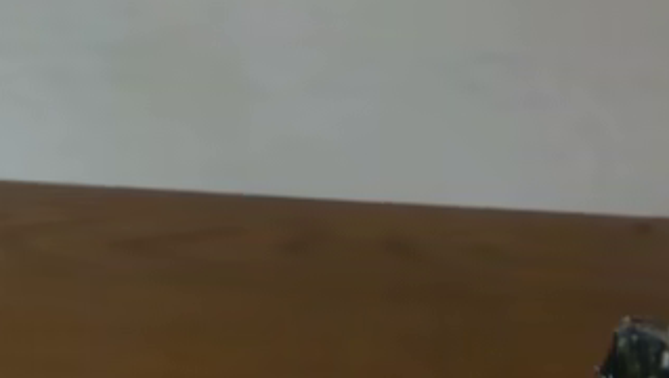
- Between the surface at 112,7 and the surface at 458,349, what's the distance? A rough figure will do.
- 0.40 m
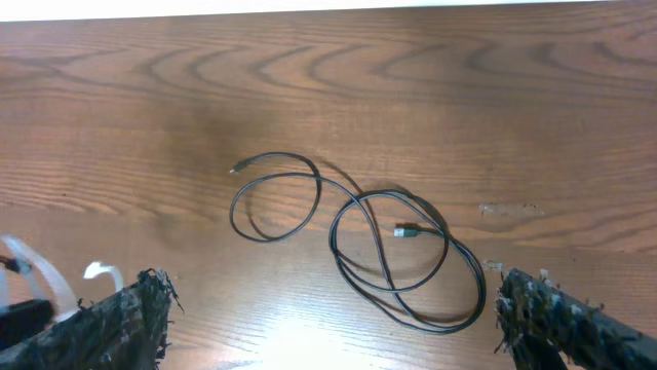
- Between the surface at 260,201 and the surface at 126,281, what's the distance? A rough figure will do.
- 0.24 m
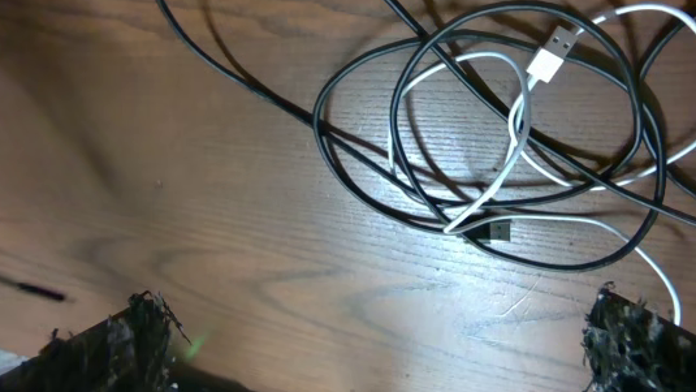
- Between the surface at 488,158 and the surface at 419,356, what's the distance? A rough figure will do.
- 0.20 m
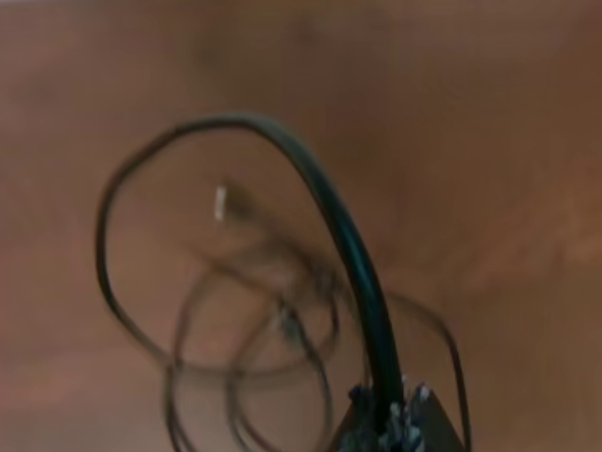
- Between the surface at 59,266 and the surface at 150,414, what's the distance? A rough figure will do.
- 0.14 m
